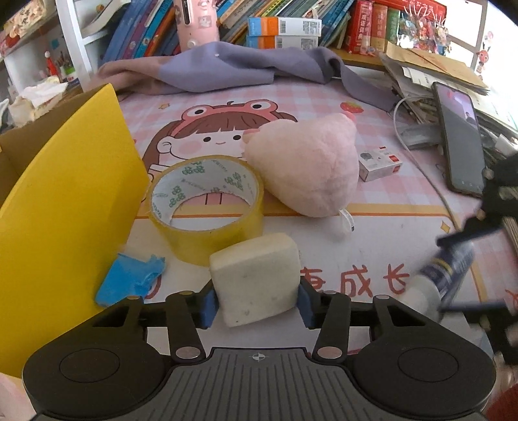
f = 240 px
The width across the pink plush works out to 7.5 cm.
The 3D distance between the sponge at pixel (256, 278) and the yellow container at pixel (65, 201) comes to 12.9 cm.
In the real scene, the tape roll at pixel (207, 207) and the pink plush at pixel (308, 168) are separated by 10.0 cm, point to point.
